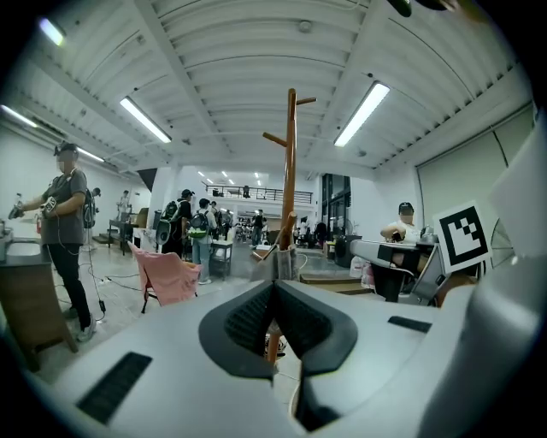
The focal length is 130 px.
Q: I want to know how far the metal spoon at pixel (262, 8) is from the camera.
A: Not found
Q: Estimate the distance from the camera to the stand at pixel (290, 187).
A: About 0.37 m
